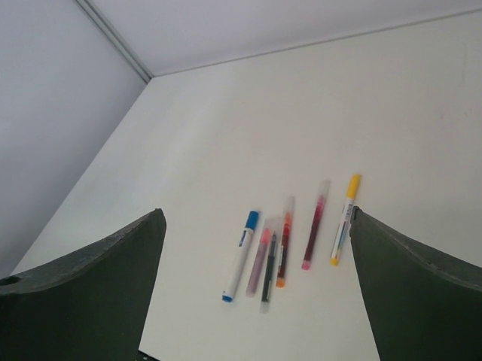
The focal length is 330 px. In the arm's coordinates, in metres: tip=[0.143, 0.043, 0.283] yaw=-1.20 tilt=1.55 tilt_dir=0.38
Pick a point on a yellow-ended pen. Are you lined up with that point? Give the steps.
Yellow-ended pen: at (354, 184)
Where the gripper would land, going straight down: (364, 340)
Offset right in the image ≈ 0.026 m (measured in the arm's xy plane; from this camera angle, the point appears left of the landing spot)
Offset up in the image ≈ 0.207 m
Image right, in the arm's axes = (cos(yaw), sin(yaw)) = (cos(-1.20), sin(-1.20)) = (0.362, -0.932)
Image up, in the arm's axes = (-sin(yaw), cos(yaw)) = (0.932, 0.362)
Move = offset right × image right + offset up × image up = 0.026 × (0.362, -0.932) + 0.207 × (0.932, 0.362) = (0.202, 0.051) m
Target = tip + move = (0.143, 0.043) + (0.202, 0.051) = (0.345, 0.094) m
Distance to move = √(0.202² + 0.051²) = 0.208 m
Lined up (within 0.02 m)? 0.208 ≥ 0.02, so no
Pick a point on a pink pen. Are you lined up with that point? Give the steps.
Pink pen: at (265, 238)
Where the gripper would land, going straight down: (364, 340)
Offset right in the image ≈ -0.119 m
Offset up in the image ≈ 0.154 m
Image right, in the arm's axes = (cos(yaw), sin(yaw)) = (cos(-1.20), sin(-1.20)) = (0.362, -0.932)
Image up, in the arm's axes = (-sin(yaw), cos(yaw)) = (0.932, 0.362)
Move = offset right × image right + offset up × image up = -0.119 × (0.362, -0.932) + 0.154 × (0.932, 0.362) = (0.100, 0.167) m
Target = tip + move = (0.143, 0.043) + (0.100, 0.167) = (0.243, 0.210) m
Distance to move = √(0.100² + 0.167²) = 0.195 m
Lined up (within 0.02 m)? 0.195 ≥ 0.02, so no
